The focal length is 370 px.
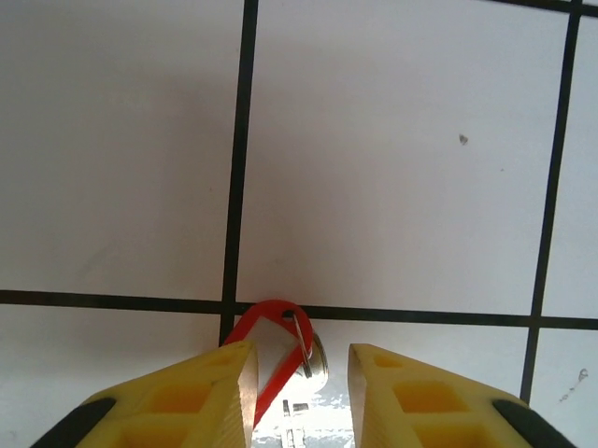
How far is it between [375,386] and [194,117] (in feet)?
0.271

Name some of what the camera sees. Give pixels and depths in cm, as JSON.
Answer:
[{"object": "keys", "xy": [271, 359], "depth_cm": 11.1}]

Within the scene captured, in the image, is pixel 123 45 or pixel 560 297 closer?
pixel 123 45

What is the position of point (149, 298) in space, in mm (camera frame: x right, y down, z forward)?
(-43, 21, 106)

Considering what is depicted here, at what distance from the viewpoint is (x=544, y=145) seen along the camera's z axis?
0.117 meters

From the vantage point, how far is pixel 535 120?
116 millimetres

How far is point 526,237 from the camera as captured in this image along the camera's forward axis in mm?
118

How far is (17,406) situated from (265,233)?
0.282ft

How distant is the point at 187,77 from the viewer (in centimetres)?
10.3

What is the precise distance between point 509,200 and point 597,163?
33 millimetres

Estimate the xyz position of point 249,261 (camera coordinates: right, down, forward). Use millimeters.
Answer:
(-14, 10, 109)

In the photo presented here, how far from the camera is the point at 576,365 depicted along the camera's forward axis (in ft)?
0.407

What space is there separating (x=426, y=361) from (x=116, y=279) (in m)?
0.098

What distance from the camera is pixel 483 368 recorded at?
120 millimetres

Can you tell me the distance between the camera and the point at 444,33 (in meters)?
0.110

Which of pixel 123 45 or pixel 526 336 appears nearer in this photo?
pixel 123 45

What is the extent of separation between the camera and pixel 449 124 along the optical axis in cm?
11.3
